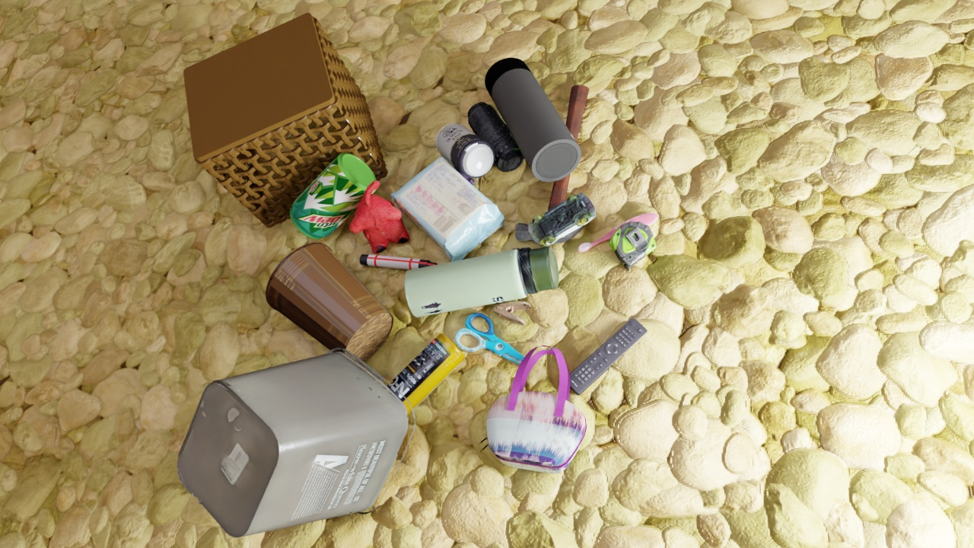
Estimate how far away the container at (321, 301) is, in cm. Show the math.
Edge pixels: (282, 259), (375, 352)
Actual span parallel to the image plane ~ 20.6 cm
Apparent span = sqrt((375 - 282)**2 + (352 - 259)**2) = 132 px
Focal length ~ 700 px
Depth = focal length * actual span / apparent span = 700 * 20.6 / 132 = 109.2 cm
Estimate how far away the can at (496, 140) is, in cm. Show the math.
Edge pixels: (474, 105), (516, 168)
Actual span parallel to the image plane ~ 13.1 cm
Apparent span = sqrt((516 - 474)**2 + (168 - 105)**2) = 76 px
Depth = focal length * actual span / apparent span = 700 * 13.1 / 76 = 120.7 cm
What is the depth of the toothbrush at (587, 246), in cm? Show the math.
Edge pixels: (578, 247), (658, 214)
Actual span parallel to the image plane ~ 13.4 cm
Apparent span = sqrt((658 - 578)**2 + (247 - 214)**2) = 87 px
Depth = focal length * actual span / apparent span = 700 * 13.4 / 87 = 107.8 cm
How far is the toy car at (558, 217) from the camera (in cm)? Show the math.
Edge pixels: (532, 240), (592, 202)
Actual span parallel to the image plane ~ 10.9 cm
Apparent span = sqrt((592 - 532)**2 + (240 - 202)**2) = 71 px
Depth = focal length * actual span / apparent span = 700 * 10.9 / 71 = 107.5 cm
